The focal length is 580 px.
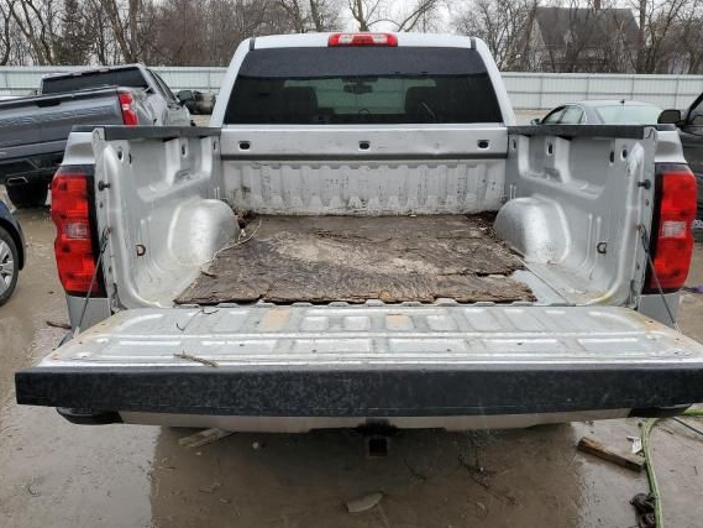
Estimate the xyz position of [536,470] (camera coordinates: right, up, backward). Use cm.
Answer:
(97, -108, -301)

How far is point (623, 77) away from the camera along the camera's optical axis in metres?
27.1

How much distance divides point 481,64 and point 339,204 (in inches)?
56.4

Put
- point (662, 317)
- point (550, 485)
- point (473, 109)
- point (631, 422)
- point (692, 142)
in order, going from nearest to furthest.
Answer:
point (662, 317) < point (550, 485) < point (631, 422) < point (473, 109) < point (692, 142)

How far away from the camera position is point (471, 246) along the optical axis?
11.6 feet

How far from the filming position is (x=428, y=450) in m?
3.19

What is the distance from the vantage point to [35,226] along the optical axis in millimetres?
8856

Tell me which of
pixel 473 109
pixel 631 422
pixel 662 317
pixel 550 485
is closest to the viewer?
pixel 662 317

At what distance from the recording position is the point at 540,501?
9.10 ft

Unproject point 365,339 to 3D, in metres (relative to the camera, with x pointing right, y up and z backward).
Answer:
(0.05, -0.26, -2.02)

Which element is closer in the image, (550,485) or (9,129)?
(550,485)

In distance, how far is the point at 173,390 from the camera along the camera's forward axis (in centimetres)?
178

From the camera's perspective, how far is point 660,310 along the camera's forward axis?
2380 millimetres

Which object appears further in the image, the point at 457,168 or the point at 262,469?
the point at 457,168

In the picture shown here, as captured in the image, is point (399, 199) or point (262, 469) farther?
point (399, 199)

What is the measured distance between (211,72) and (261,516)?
26062 mm

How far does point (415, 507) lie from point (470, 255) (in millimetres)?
1402

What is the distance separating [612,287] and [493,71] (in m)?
2.30

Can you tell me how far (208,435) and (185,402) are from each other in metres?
1.75

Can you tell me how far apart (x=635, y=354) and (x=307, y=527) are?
163 cm

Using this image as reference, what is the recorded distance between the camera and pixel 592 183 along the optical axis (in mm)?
2746

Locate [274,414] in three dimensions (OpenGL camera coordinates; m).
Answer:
(-0.23, -0.46, -1.78)

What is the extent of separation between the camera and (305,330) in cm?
212
